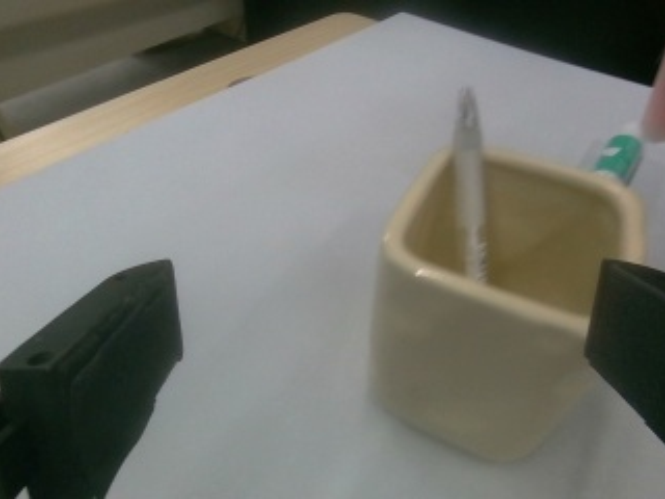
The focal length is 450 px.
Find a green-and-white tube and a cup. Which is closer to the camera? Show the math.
Green-and-white tube: at (616, 156), depth: about 33.1 cm
Cup: at (508, 312), depth: about 13.1 cm
Comparison: 13.1 < 33.1
Answer: cup
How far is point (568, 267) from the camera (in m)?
0.197
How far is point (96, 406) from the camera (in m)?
0.064
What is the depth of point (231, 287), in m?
0.272
